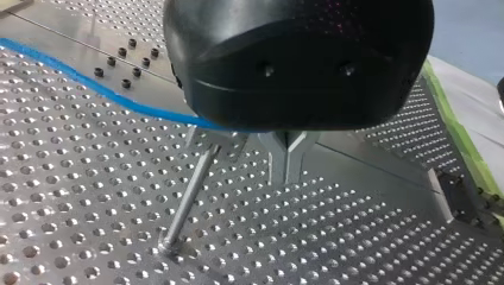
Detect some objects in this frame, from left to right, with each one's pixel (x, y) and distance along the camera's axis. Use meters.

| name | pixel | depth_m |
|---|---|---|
| flat metal plate | [89, 184] | 0.286 |
| small black screw | [99, 73] | 0.389 |
| metal rod | [205, 162] | 0.214 |
| green tape | [479, 170] | 0.588 |

